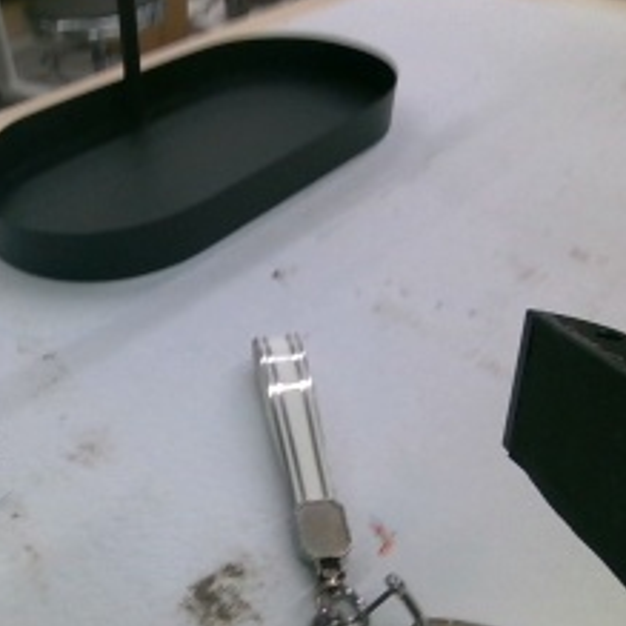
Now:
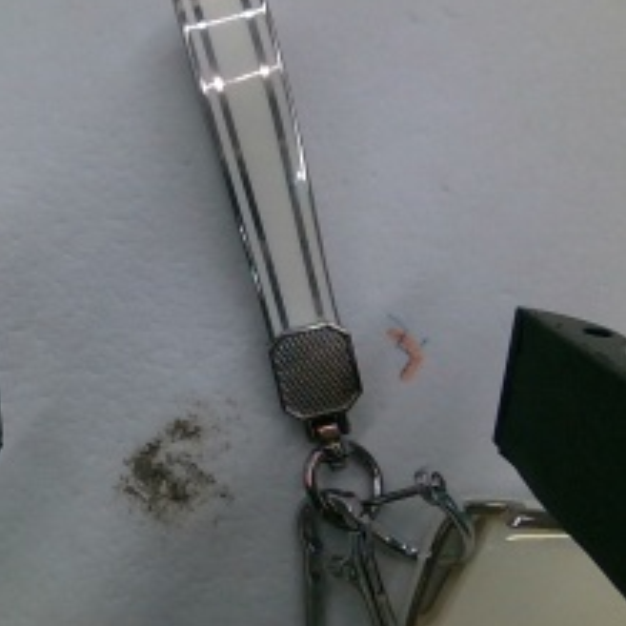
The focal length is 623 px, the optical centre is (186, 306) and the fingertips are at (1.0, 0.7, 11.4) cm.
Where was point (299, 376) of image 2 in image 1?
[312, 528]
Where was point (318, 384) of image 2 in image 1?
[325, 534]
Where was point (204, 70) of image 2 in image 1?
[271, 380]
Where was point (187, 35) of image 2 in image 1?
[262, 364]
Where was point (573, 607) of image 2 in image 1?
out of view
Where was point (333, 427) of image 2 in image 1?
[334, 571]
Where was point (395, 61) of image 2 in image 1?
[371, 389]
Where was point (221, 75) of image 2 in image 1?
[281, 382]
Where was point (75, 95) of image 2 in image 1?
[192, 386]
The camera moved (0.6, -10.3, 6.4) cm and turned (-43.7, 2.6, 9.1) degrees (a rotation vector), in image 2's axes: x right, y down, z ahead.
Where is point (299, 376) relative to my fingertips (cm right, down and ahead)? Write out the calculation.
Same point in image 1: (312, 528)
Lens distortion: small
Corrected for the turn = (312, 528) rotated by (43.7, -2.6, -9.1) degrees = (280, 7)
Shift in y = 7 - 376 = -369 px
Pixels from centre = 7 - 306 = -299 px
Depth = (focal length * move down - pixels from centre * move ahead) / shift = (623 * (-10.3) - (-299) * 6.4) / (-369) = (-6416.9 - (-1913.6)) / (-369) = -4503.3 / (-369) = 12.2 cm
Right of the camera = (x - centre x) * depth / focal length = (299 - 186) * 12.2 / 623 = 2.2 cm
Down from the camera = (y - centre y) * depth / focal length = (376 - 306) * 12.2 / 623 = 1.4 cm
From the fingertips = (right, down, depth) - fingertips = (2.2, 1.4, 12.2) - (1.0, 0.7, 11.4) = (1.2, 0.7, 0.8) cm
Between the fingers? maybe
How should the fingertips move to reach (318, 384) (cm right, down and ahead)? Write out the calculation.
Same point in image 1: (325, 534)
Lens distortion: small
Corrected for the turn = (325, 534) rotated by (43.7, -2.6, -9.1) degrees = (294, 12)
Shift in y = 12 - 384 = -372 px
Pixels from centre = 12 - 306 = -294 px
Depth = (focal length * move down - pixels from centre * move ahead) / shift = (623 * (-10.3) - (-294) * 6.4) / (-372) = (-6416.9 - (-1881.6)) / (-372) = -4535.3 / (-372) = 12.2 cm
Right of the camera = (x - centre x) * depth / focal length = (318 - 186) * 12.2 / 623 = 2.6 cm
Down from the camera = (y - centre y) * depth / focal length = (384 - 306) * 12.2 / 623 = 1.5 cm
From the fingertips = (right, down, depth) - fingertips = (2.6, 1.5, 12.2) - (1.0, 0.7, 11.4) = (1.6, 0.8, 0.8) cm
Between the fingers? maybe
